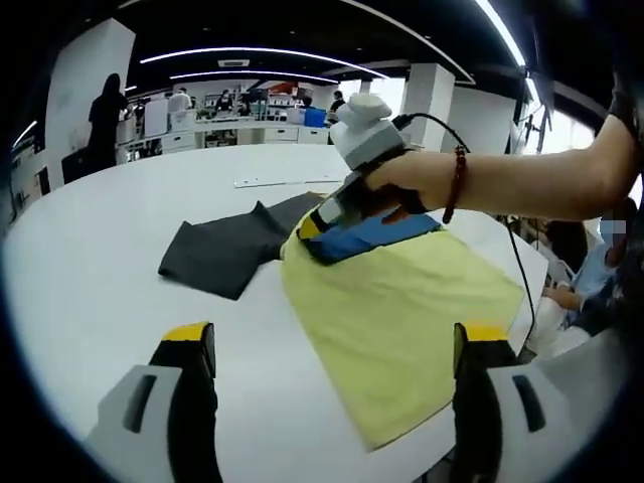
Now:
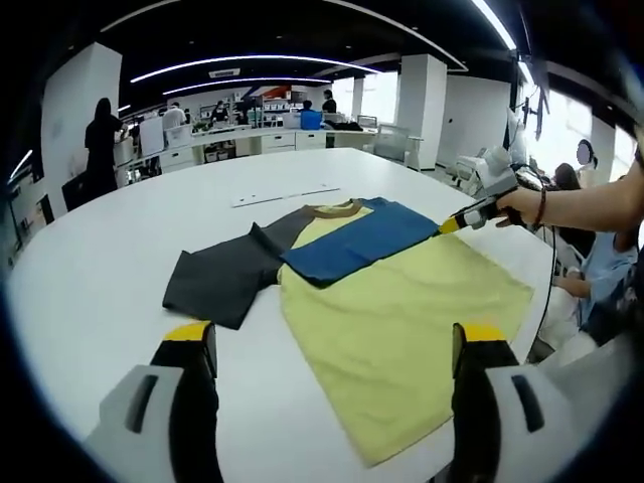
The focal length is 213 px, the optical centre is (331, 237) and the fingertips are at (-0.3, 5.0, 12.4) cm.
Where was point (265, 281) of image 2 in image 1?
[268, 256]
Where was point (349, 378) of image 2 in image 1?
[350, 356]
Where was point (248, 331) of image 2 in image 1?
[247, 302]
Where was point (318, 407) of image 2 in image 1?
[319, 382]
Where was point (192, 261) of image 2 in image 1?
[193, 232]
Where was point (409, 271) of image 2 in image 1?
[408, 259]
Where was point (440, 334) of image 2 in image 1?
[438, 319]
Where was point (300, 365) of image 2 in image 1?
[300, 340]
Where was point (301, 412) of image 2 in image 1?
[300, 388]
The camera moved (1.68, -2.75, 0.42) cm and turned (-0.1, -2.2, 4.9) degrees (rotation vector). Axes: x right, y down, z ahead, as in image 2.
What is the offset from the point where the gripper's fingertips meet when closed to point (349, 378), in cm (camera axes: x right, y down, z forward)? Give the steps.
Same point in image 1: (350, 356)
Lens distortion: too large to triangulate
Estimated depth ~ 16.7 cm
Right of the camera ~ 1.7 cm
Down from the camera ~ 13.3 cm
Offset = (right, down, depth) - fingertips = (1.7, 13.3, 16.7) - (-0.3, 5.0, 12.4) = (2.0, 8.3, 4.3) cm
Between the fingers? no
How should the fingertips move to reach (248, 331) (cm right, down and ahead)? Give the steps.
Same point in image 1: (247, 302)
Lens distortion: too large to triangulate
Estimated depth ~ 20.4 cm
Right of the camera ~ -9.2 cm
Down from the camera ~ 10.4 cm
Offset = (right, down, depth) - fingertips = (-9.2, 10.4, 20.4) - (-0.3, 5.0, 12.4) = (-8.9, 5.4, 8.0) cm
Between the fingers? no
